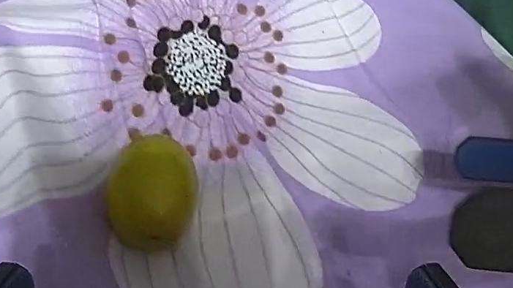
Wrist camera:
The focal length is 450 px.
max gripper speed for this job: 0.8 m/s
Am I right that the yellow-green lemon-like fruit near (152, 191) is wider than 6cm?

no

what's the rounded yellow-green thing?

a fruit, maybe a lemon or lime

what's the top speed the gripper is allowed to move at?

the gripper can go up to 0.8 m/s.

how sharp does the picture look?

a bit soft and grainy

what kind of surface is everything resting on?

it's a purple cloth or sheet printed with big white flowers.

